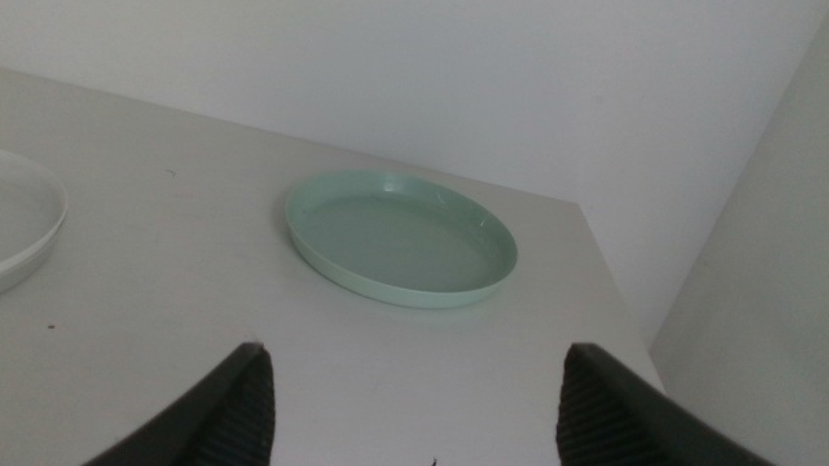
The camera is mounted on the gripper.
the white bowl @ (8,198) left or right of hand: left
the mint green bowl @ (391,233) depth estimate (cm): 51.4
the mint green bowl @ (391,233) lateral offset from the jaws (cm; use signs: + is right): -0.4
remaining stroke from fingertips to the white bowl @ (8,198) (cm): 30.7
